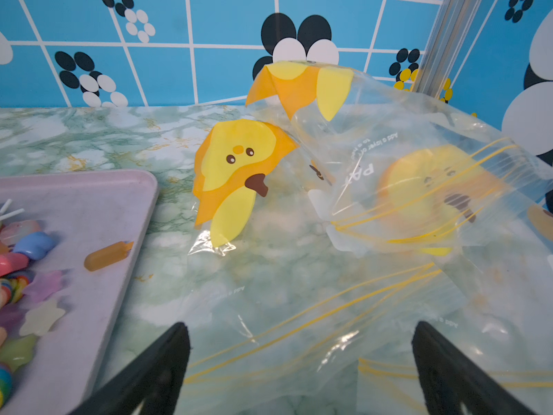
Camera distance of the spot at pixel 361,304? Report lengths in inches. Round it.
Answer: 7 inches
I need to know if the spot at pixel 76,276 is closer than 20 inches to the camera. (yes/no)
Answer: yes
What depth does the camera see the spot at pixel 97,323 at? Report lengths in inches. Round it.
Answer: 6 inches
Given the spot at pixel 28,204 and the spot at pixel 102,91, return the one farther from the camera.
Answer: the spot at pixel 102,91
